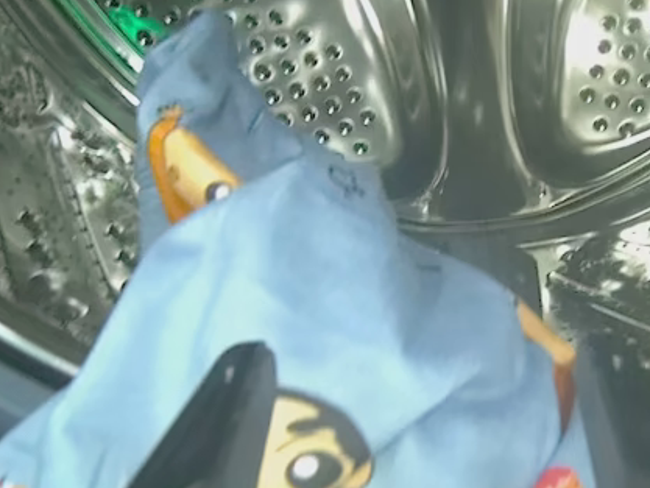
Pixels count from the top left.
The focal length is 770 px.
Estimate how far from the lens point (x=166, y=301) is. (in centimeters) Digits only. 13.0
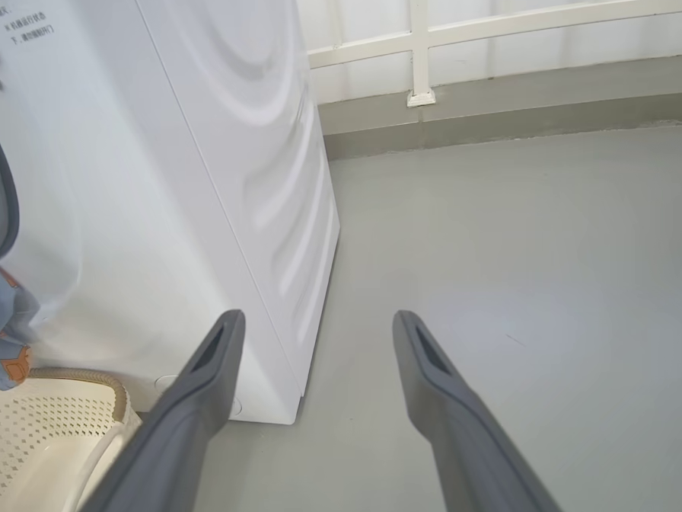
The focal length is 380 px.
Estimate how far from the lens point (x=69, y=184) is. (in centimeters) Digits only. 22.4
